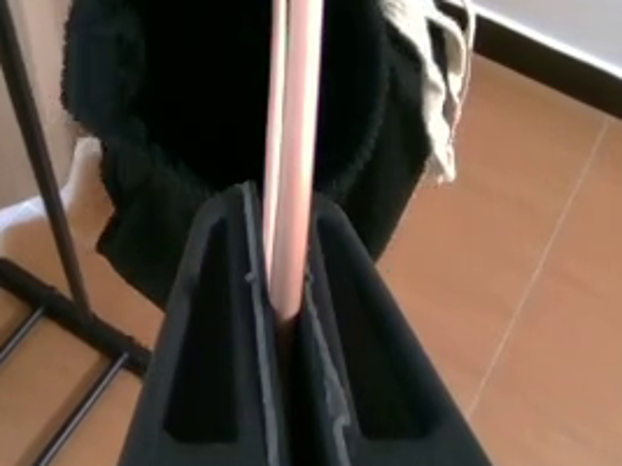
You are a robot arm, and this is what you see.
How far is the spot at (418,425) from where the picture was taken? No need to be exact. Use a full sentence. The spot at (418,425) appears at a camera distance of 0.09 m.
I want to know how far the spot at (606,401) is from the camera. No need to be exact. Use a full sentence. The range from the camera to the spot at (606,401) is 1.24 m.
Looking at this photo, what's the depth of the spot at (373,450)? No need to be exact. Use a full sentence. The camera depth at the spot at (373,450) is 0.09 m.
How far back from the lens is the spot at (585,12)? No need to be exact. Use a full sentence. Judging by eye, the spot at (585,12) is 1.47 m from the camera.
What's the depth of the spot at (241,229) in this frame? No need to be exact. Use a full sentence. The spot at (241,229) appears at a camera distance of 0.11 m.
